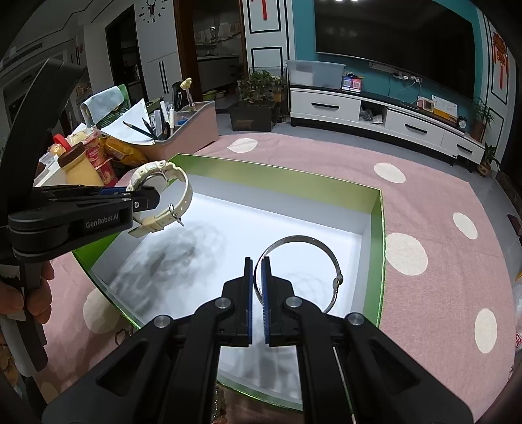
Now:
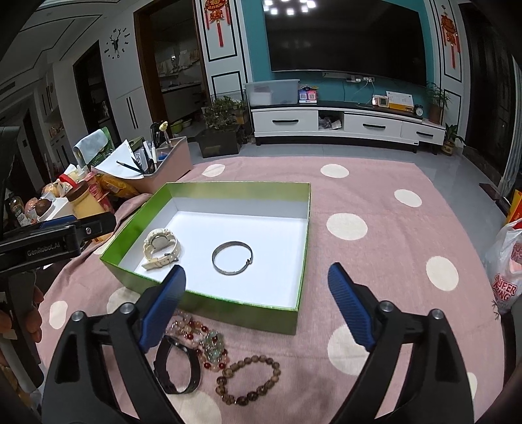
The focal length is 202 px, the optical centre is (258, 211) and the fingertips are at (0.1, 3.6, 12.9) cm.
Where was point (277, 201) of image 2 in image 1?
[329, 204]
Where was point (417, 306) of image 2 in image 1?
[457, 370]
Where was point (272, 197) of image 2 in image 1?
[324, 198]
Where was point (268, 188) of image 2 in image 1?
[322, 184]
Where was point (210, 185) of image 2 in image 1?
[237, 164]
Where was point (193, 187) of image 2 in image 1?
[214, 163]
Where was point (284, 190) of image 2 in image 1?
[343, 192]
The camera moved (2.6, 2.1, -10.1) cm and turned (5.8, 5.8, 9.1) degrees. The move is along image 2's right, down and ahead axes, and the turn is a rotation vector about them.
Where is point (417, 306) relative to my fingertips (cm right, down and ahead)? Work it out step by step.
Same point in image 1: (457, 370)
Lens distortion: too large to triangulate
Depth: about 17.9 cm
Right of the camera: about 20.8 cm
Down from the camera: about 12.3 cm
Offset = (right, down, depth) - fingertips = (20.8, 12.3, 17.9) - (0.1, 3.6, 12.9) = (20.7, 8.7, 5.0) cm
If I closed now, would that point be between the fingertips? no
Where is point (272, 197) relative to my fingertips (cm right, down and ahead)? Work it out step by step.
Same point in image 1: (324, 198)
Lens distortion: small
Without the rotation = (324, 198) rotated by (-5.8, -5.8, -9.1) degrees = (301, 210)
Parallax in x = 301 - 272 = 29 px
Pixels from centre = 301 - 258 = 43 px
Depth = (focal length * move right - pixels from centre * move ahead) / parallax = (202 * 2.6 - 43 * (-10.1)) / 29 = (525.2 - (-434.3)) / 29 = 959.5 / 29 = 33.1 cm
Right of the camera = (x - centre x) * depth / focal length = (272 - 258) * 33.1 / 202 = 2.3 cm
Down from the camera = (y - centre y) * depth / focal length = (197 - 211) * 33.1 / 202 = -2.3 cm
Offset = (right, down, depth) - fingertips = (2.3, -2.3, 33.1) - (0.1, 3.6, 12.9) = (2.2, -5.9, 20.2) cm
If I closed now, would that point be between the fingertips? no
